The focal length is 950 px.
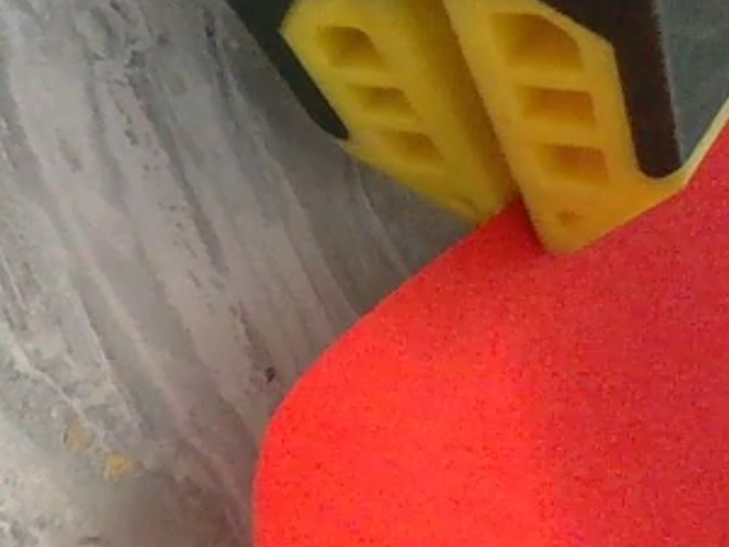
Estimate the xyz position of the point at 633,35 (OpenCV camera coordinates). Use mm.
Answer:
(29, -26, 109)

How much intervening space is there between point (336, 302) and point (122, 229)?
1.60 inches

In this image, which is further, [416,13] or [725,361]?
[725,361]

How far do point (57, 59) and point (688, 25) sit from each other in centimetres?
10.2

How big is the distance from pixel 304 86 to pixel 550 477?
7.3 cm

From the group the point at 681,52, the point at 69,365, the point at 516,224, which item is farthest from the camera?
the point at 516,224

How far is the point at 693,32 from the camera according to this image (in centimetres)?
11.7

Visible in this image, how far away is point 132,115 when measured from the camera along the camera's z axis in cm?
16.5

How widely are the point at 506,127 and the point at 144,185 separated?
0.06 m

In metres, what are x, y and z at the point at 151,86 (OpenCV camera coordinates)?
(-0.039, -0.034, 0.169)

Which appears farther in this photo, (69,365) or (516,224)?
(516,224)

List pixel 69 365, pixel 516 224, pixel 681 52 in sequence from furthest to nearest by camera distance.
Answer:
1. pixel 516 224
2. pixel 69 365
3. pixel 681 52

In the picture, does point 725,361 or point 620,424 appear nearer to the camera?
point 620,424

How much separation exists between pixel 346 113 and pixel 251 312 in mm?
37

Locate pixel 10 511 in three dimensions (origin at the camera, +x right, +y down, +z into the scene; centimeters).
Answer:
(-5.0, 3.4, 12.8)

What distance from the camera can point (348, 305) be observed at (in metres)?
0.17

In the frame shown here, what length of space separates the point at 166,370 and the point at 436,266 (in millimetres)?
45

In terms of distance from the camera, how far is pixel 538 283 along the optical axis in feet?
0.53

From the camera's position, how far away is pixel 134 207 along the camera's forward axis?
15.8cm

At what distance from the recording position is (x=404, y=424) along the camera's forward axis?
0.450 ft

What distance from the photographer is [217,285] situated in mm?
160

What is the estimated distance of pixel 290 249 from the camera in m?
0.17

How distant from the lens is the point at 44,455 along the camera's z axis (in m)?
0.13
